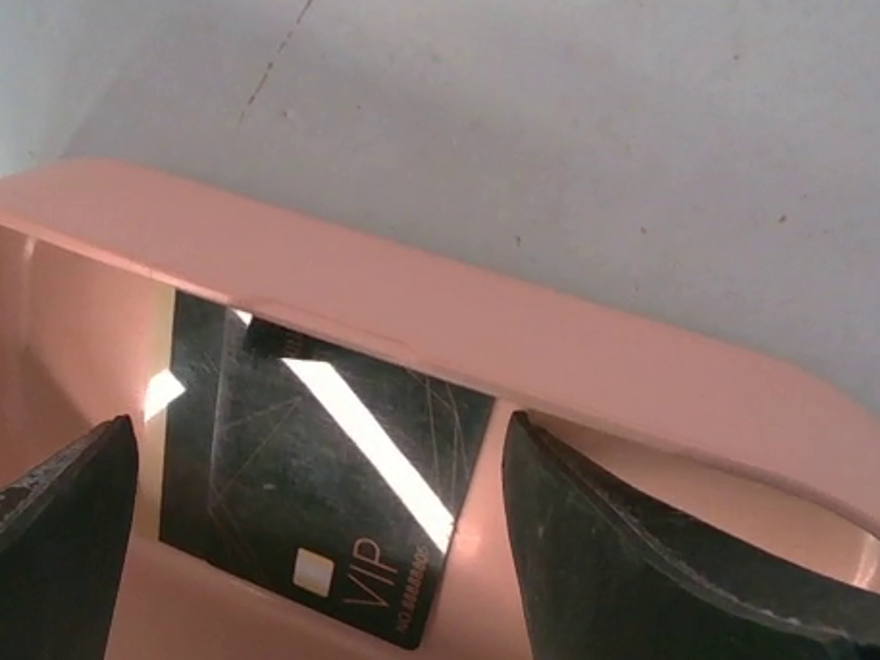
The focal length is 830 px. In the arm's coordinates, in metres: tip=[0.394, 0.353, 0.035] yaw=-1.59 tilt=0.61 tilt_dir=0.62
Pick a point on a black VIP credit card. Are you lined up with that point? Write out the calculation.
Black VIP credit card: pixel (322, 439)
Where the gripper would land if lowered straight down: (346, 402)
Offset right in the picture ~ -0.005 m
Offset up in the picture ~ -0.010 m
Picture right, in the arm's axes = (cos(yaw), sin(yaw)) = (cos(-1.59), sin(-1.59)) = (-0.019, -1.000)
Picture up, in the arm's axes = (-sin(yaw), cos(yaw)) = (1.000, -0.019)
Move = offset right * picture right + offset up * picture up = -0.005 * (-0.019, -1.000) + (-0.010) * (1.000, -0.019) = (-0.010, 0.005) m
New position = tip + move = (0.394, 0.353) + (-0.010, 0.005) = (0.384, 0.358) m
Length of the move = sqrt((-0.010)**2 + 0.005**2) = 0.011 m
Lined up (within 0.02 m)? 0.011 < 0.02, so yes
